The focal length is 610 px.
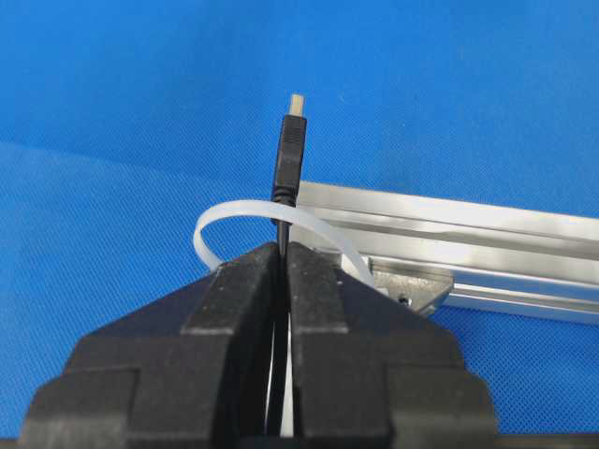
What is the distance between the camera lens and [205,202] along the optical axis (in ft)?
0.776

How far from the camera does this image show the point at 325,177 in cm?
24.3

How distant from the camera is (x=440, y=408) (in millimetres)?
69

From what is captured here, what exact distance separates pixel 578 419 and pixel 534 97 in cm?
14.0

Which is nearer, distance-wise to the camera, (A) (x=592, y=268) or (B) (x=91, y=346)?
(B) (x=91, y=346)

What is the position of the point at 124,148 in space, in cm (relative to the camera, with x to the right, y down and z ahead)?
(-7.0, -3.5, 24.8)

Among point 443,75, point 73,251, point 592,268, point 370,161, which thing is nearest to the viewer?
point 592,268

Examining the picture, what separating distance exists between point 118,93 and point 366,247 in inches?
5.35

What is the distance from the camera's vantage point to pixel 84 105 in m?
0.259

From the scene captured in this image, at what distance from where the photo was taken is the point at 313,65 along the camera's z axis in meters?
0.275

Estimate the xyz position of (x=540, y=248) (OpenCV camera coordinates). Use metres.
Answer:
(0.080, 0.005, 0.200)

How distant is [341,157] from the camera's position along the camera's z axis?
0.816 ft

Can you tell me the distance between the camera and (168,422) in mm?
66

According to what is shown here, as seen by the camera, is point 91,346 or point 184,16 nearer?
point 91,346

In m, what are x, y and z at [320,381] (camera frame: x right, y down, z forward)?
(0.003, 0.018, 0.074)

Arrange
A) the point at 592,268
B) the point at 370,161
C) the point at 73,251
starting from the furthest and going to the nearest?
the point at 370,161 → the point at 73,251 → the point at 592,268

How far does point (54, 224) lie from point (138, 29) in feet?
0.357

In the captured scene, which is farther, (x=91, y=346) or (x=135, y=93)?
(x=135, y=93)

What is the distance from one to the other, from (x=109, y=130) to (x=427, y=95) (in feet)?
0.449

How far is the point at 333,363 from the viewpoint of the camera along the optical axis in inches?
3.01

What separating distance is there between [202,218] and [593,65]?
0.706 feet

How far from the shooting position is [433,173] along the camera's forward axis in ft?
0.808

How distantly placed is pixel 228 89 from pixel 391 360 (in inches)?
8.24
